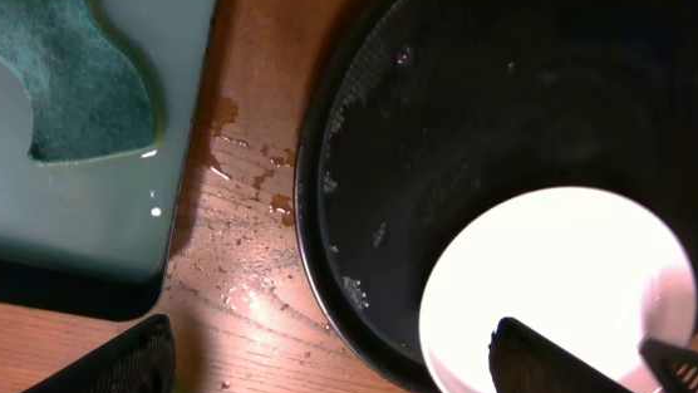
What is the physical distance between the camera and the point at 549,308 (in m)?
0.318

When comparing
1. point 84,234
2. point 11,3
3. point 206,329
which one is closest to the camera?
point 11,3

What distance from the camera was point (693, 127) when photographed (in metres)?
0.297

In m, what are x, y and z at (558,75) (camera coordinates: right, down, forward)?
(0.136, -0.079, 0.270)

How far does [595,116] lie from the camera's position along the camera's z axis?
0.282m

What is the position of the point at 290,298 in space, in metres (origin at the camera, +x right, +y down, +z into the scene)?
(-0.042, 0.073, 0.292)

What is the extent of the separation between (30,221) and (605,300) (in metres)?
0.408

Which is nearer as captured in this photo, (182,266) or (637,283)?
(182,266)

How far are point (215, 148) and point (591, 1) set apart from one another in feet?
0.831

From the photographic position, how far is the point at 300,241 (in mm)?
261

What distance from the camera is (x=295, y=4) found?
0.770 feet

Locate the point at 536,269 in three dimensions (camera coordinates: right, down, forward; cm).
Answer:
(13.9, 5.4, 30.7)

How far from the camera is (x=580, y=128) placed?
283mm

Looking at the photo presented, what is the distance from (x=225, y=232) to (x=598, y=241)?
0.268 meters

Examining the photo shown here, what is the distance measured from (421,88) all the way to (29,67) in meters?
0.217

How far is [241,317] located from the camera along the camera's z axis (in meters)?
0.290

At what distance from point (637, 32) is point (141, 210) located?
1.113 ft

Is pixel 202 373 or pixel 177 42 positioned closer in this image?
pixel 177 42

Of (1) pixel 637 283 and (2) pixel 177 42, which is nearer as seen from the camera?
(2) pixel 177 42

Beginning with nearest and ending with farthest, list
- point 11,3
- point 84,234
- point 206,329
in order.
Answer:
point 11,3
point 84,234
point 206,329

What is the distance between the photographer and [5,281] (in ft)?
0.772

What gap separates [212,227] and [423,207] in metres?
0.143

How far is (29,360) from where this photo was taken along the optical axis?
0.894 ft
